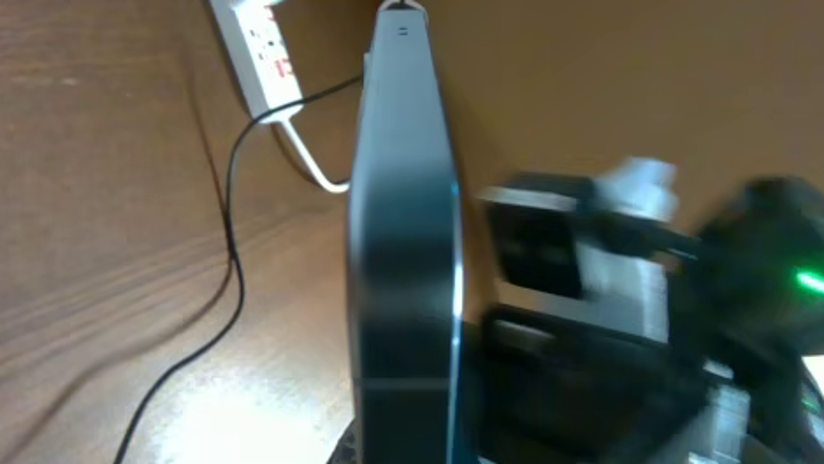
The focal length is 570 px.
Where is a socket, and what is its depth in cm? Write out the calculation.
Position in the image: (245, 21)
Edge pixels: (218, 23), (268, 5)
Size in the image = √((268 − 218)² + (23 − 5)²) = 53 px
Actual size ≈ 5.3 cm
Depth = focal length × actual size / size in the image = 570 × 5.3 / 53 = 57.0 cm
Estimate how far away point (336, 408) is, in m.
0.591
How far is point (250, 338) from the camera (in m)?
0.506
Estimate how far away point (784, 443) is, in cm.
26.0
